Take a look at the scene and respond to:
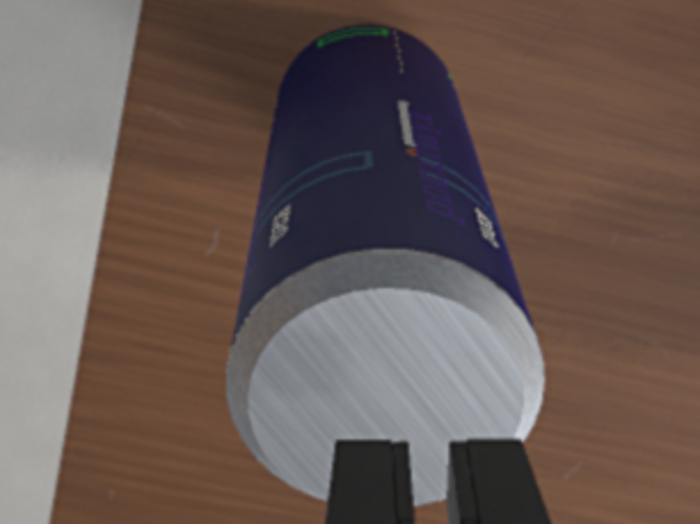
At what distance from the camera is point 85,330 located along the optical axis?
1.008 feet

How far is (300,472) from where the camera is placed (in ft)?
0.522

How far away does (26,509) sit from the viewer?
1.142ft

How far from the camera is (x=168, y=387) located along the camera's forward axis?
0.320 metres

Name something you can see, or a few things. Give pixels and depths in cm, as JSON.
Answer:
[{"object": "can", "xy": [376, 273], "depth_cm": 14.1}]
